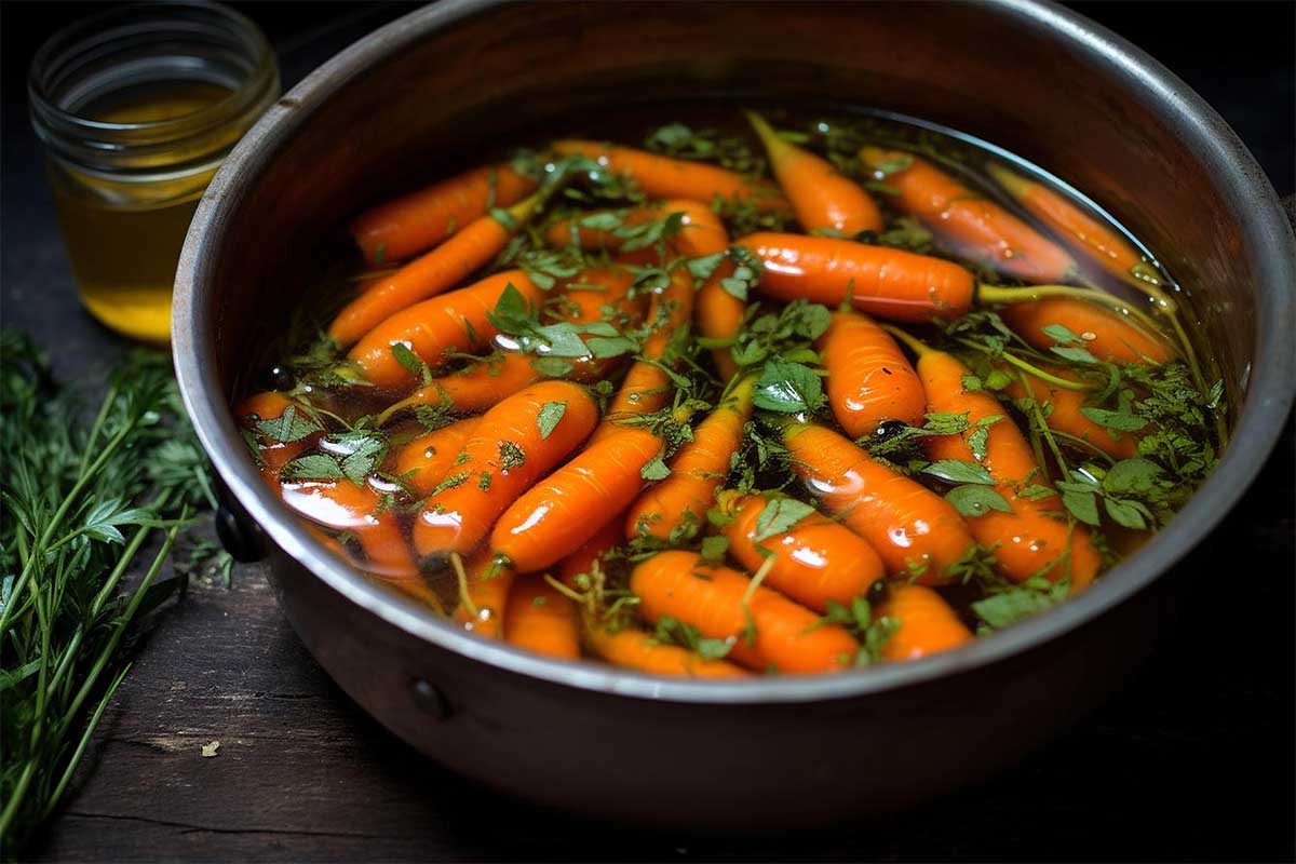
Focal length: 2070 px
the green herb leaf located at (1018, 604)–the carrot stem located at (1063, 292) distance: 11.3 centimetres
distance camera to the green herb leaf located at (1018, 604): 47.0 centimetres
the baby carrot located at (1010, 474) / pixel (580, 514) distance: 10.5 centimetres
pixel (580, 514) camera distance: 49.2 centimetres
the carrot stem located at (1063, 292) depth value: 55.0 centimetres
